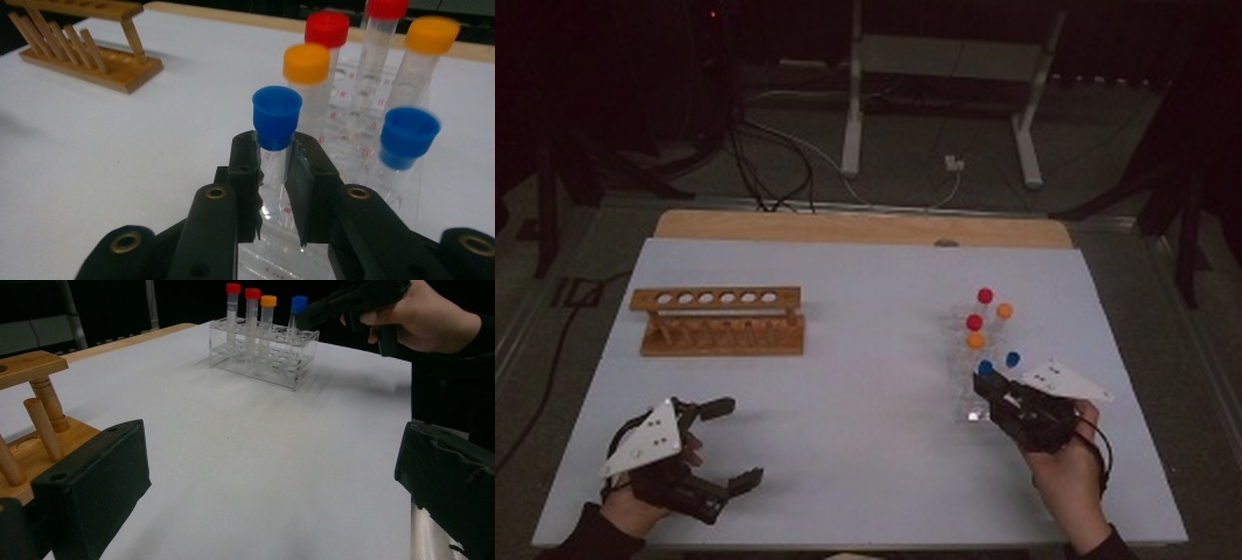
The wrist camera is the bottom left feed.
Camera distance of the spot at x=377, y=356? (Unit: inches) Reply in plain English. In camera coordinates, the spot at x=377, y=356 has a depth of 21.6 inches.
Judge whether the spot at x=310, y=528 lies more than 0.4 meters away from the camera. Nope.
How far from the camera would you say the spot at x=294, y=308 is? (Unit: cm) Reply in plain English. From where the picture was taken, the spot at x=294, y=308 is about 36.9 centimeters away.
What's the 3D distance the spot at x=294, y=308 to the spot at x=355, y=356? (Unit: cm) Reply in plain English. The spot at x=294, y=308 and the spot at x=355, y=356 are 23.4 centimeters apart.
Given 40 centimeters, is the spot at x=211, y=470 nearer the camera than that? Yep.
